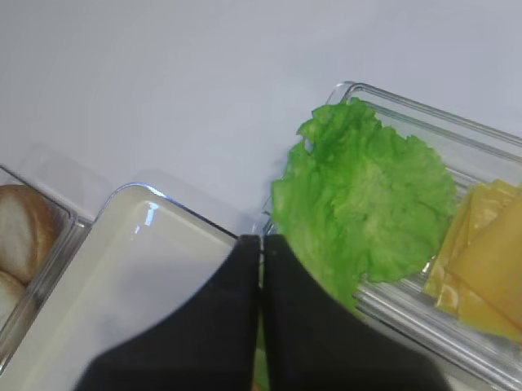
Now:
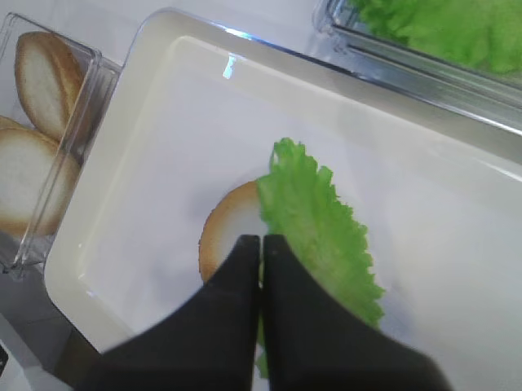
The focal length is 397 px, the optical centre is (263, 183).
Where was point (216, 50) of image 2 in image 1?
[175, 216]
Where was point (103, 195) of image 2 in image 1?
[54, 333]
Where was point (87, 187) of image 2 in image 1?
[42, 326]
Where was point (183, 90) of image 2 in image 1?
[144, 245]
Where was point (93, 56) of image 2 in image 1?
[69, 216]
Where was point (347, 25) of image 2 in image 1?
hidden
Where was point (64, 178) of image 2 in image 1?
[22, 319]
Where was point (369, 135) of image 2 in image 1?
hidden
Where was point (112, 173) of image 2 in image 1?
[66, 312]
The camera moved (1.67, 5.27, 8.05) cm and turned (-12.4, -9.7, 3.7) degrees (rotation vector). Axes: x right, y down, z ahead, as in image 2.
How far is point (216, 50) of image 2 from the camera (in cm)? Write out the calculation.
In image 1: (175, 216)
Lens distortion: small
Corrected for the turn = (175, 216) rotated by (12.4, 9.7, -3.7) degrees = (243, 133)
Disparity in y = 133 − 50 = 83 px
Pixels from centre = 133 − 183 = -50 px
Depth = (focal length × move down − pixels from centre × move ahead) ÷ disparity = (397 × 5.27 − (-50) × 8.05) ÷ 83 = (2092.19 − (-402.5)) ÷ 83 = 2494.69 ÷ 83 = 30.1 cm
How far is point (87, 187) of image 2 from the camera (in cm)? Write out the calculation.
In image 1: (42, 326)
Lens distortion: small
Corrected for the turn = (42, 326) rotated by (12.4, 9.7, -3.7) degrees = (138, 238)
Disparity in x = 138 − 87 = 51 px
Pixels from centre = 138 − 263 = -125 px
Depth = (focal length × move right − pixels from centre × move ahead) ÷ disparity = (397 × 1.67 − (-125) × 8.05) ÷ 51 = (662.99 − (-1006.25)) ÷ 51 = 1669.24 ÷ 51 = 32.7 cm
